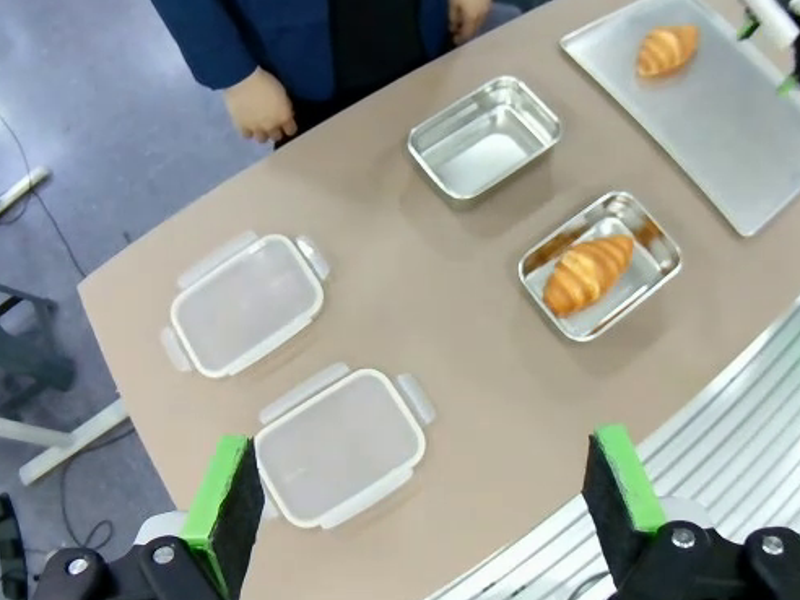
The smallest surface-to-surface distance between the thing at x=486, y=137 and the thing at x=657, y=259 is 3.5 in.
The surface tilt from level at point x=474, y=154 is 2°.
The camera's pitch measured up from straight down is 18°.
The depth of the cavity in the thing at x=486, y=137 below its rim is 2.1 in.
